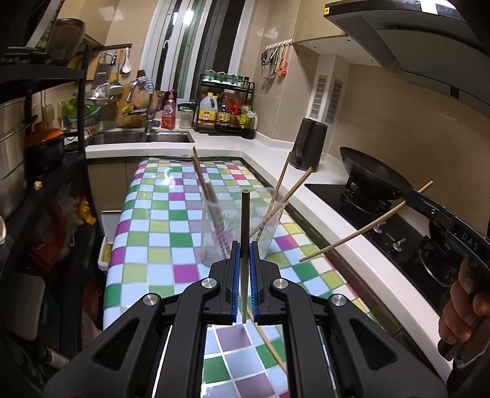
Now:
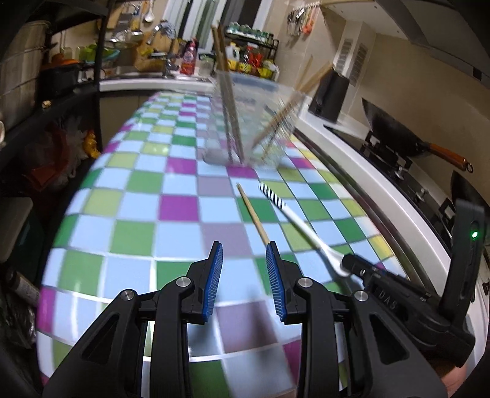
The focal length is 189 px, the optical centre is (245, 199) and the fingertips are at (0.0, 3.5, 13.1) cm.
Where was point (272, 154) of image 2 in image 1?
[261, 240]
